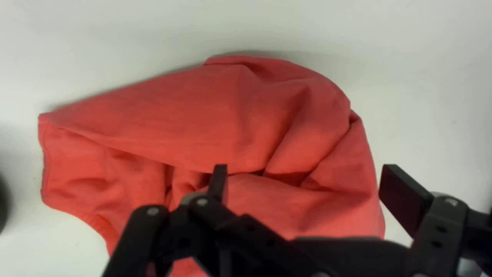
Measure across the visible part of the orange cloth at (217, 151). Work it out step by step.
Physical size ≈ 28.5 cm
Edge pixels: (44, 162), (367, 143)
Apparent size = √((367 − 44)² + (162 − 143)²) = 324 px
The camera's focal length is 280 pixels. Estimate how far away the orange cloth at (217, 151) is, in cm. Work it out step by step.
Distance = focal length × physical size ÷ apparent size = 280 × 28.5 ÷ 324 = 24.6 cm
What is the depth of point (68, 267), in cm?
31.9
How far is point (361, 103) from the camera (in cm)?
27.5
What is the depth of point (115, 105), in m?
0.24
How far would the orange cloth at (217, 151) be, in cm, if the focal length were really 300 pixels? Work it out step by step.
Distance = focal length × physical size ÷ apparent size = 300 × 28.5 ÷ 324 = 26.4 cm
